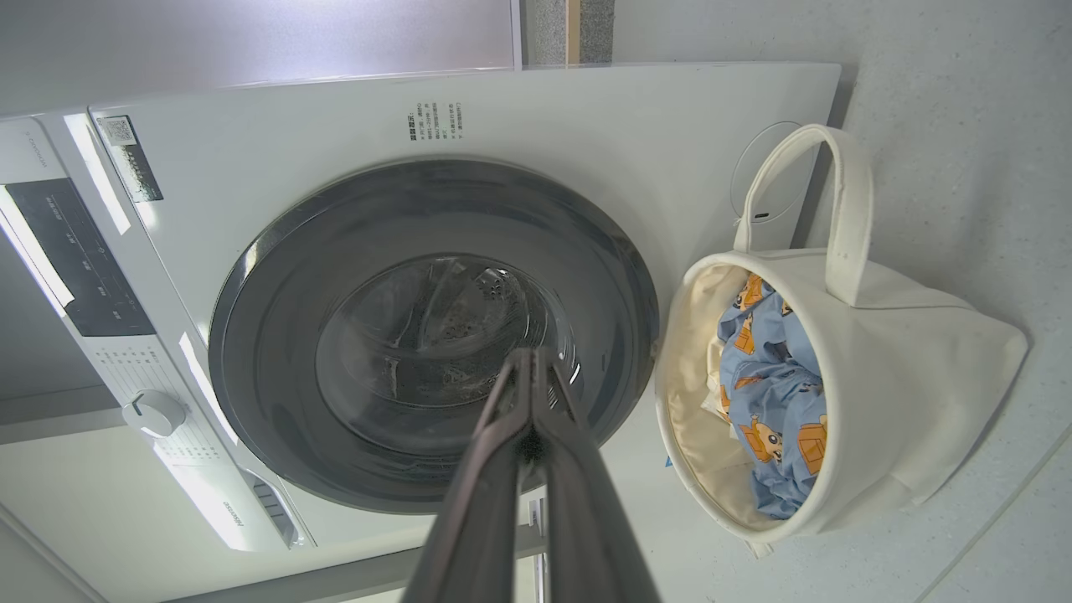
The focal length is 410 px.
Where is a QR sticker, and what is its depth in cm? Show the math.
Position in the image: (129, 159)
Endpoints: (110, 116), (151, 201)
Span in pixels = √((151 − 110)² + (201 − 116)²) = 94 px
Real span ≈ 7.3 cm
Depth = focal length × real span ÷ span in pixels = 410 × 7.3 ÷ 94 = 31.8 cm
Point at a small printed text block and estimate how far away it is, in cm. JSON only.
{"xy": [436, 121], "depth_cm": 36.0}
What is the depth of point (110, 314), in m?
0.41
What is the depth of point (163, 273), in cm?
39.1
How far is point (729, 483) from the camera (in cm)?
50.3
